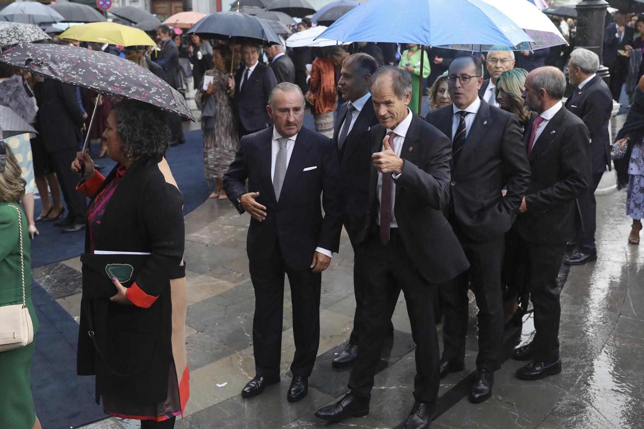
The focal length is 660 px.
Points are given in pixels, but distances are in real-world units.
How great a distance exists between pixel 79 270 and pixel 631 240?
5.43 m

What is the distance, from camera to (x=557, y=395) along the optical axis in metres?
4.02

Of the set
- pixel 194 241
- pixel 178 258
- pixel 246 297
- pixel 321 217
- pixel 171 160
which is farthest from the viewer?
pixel 171 160

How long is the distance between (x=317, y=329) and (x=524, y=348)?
1496 mm

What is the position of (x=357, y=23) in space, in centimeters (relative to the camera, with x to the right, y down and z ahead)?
(22, -118, 410)

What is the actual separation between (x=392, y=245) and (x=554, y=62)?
11506mm

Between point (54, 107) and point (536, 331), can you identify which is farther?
point (54, 107)

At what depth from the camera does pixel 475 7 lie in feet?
12.7

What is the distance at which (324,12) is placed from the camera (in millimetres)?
11938

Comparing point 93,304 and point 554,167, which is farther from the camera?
point 554,167

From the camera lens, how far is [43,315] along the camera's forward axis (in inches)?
209

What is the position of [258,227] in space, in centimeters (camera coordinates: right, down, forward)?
(-38, 8, 395)

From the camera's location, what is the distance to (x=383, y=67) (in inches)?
138

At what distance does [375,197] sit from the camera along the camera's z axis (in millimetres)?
3635

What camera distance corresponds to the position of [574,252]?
6.44 meters

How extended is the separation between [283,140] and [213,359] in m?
1.67

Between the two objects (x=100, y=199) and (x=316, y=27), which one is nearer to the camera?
(x=100, y=199)

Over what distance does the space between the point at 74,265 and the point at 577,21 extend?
6390 mm

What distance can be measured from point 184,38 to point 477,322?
42.9 feet

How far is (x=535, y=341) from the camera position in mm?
4246

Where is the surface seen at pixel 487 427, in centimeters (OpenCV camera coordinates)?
(92, 119, 369)

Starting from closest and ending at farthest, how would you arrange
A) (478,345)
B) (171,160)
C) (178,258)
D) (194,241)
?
(178,258)
(478,345)
(194,241)
(171,160)

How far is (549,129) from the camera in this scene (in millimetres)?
4129
